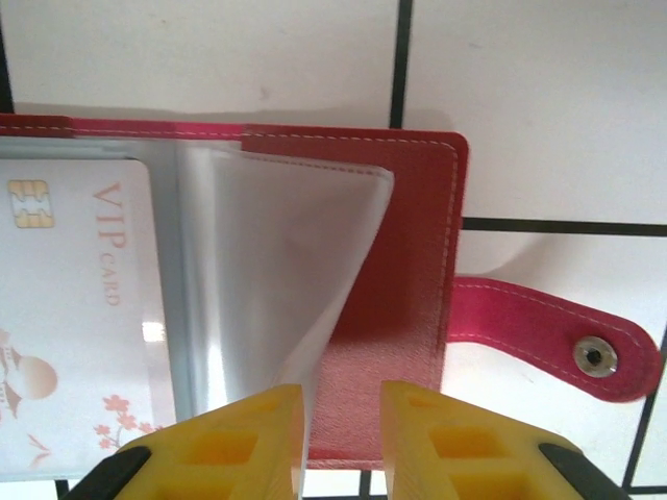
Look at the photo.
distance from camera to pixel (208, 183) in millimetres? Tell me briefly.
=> 106 millimeters.
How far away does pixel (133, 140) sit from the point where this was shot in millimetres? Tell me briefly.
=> Its depth is about 103 millimeters.
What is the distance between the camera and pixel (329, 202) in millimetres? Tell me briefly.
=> Around 101 millimeters.
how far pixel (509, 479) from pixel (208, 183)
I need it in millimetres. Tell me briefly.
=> Around 90 millimeters, point to point.
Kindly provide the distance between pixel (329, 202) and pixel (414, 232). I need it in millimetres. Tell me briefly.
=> Estimated: 25 millimeters.
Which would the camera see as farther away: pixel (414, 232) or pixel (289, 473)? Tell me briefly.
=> The farther one is pixel (414, 232).
